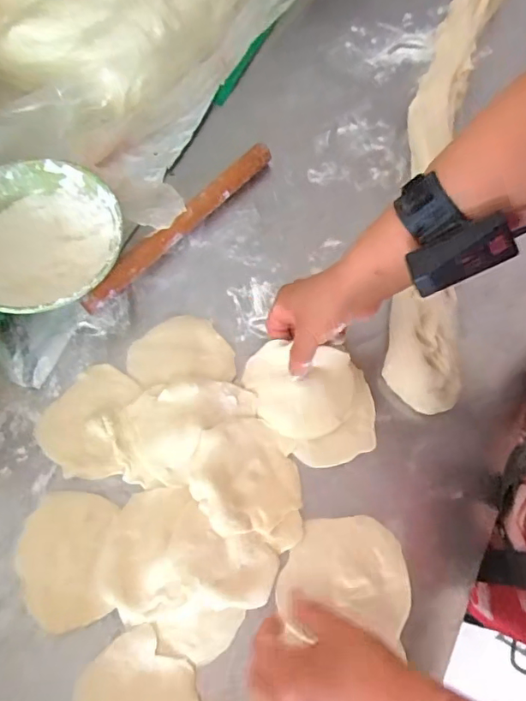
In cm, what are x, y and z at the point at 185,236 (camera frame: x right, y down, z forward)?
(-8.8, -12.9, 57.2)

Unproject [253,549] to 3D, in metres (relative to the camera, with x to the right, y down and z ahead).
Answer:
(-0.009, 0.177, 0.446)

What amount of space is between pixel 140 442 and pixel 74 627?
16.2 centimetres

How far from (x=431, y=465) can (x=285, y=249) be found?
0.915 ft

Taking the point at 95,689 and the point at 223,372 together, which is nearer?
the point at 95,689

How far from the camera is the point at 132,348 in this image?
20.56 inches

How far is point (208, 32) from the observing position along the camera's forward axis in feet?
2.16

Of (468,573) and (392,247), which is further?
(468,573)

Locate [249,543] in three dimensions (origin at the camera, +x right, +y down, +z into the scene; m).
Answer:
(-0.012, 0.172, 0.448)

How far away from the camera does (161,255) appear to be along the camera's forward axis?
56.5 cm

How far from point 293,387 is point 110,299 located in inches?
8.71

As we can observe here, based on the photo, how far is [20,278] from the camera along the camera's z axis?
1.688ft

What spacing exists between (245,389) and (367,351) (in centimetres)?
14.0

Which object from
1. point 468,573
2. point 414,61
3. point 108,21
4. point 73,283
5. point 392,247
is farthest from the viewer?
point 414,61

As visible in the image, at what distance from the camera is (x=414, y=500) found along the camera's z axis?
1.518 feet

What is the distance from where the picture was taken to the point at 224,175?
0.59m

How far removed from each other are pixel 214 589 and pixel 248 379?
19.3cm

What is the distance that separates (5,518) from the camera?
0.46 meters

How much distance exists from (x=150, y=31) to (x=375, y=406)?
511 mm

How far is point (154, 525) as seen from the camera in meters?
0.45

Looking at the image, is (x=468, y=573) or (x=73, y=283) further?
(x=73, y=283)

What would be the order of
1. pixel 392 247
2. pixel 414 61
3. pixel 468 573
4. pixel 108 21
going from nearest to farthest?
pixel 392 247 < pixel 468 573 < pixel 108 21 < pixel 414 61

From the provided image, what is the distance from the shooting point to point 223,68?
674mm
